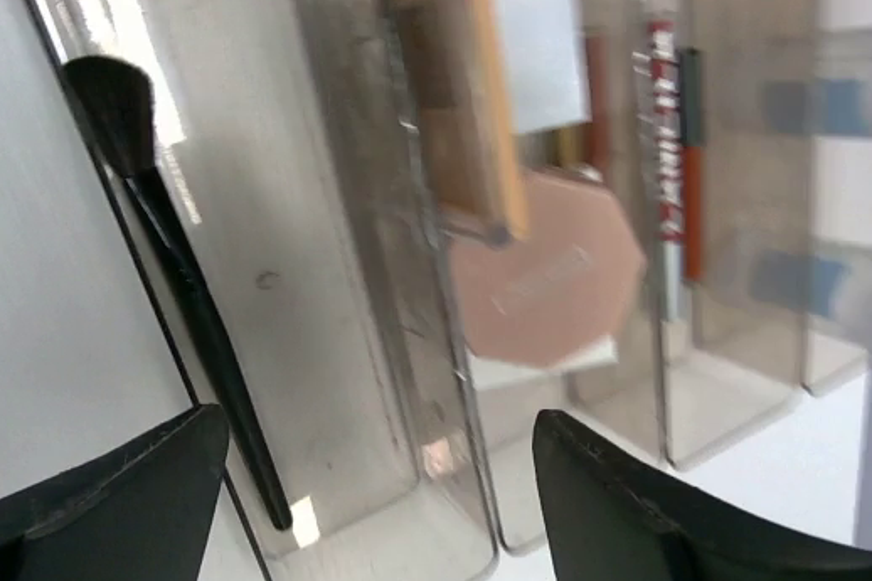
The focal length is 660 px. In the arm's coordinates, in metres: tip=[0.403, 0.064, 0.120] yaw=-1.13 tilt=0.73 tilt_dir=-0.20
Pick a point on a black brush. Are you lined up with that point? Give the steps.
Black brush: at (113, 90)
Spot straight below the gripper: (258, 316)
Offset right in the image ≈ -0.039 m
Offset up in the image ≈ 0.074 m
Image right, in the arm's axes = (cos(yaw), sin(yaw)) = (cos(-1.13), sin(-1.13)) = (0.427, -0.904)
Image up, in the arm's axes = (-sin(yaw), cos(yaw)) = (0.904, 0.427)
Move = offset right × image right + offset up × image up = -0.039 × (0.427, -0.904) + 0.074 × (0.904, 0.427) = (0.050, 0.067) m
Goal = tip + move = (0.403, 0.064) + (0.050, 0.067) = (0.453, 0.131) m
Length of the move = √(0.050² + 0.067²) = 0.084 m
Lined up (within 0.02 m)? 0.084 ≥ 0.02, so no
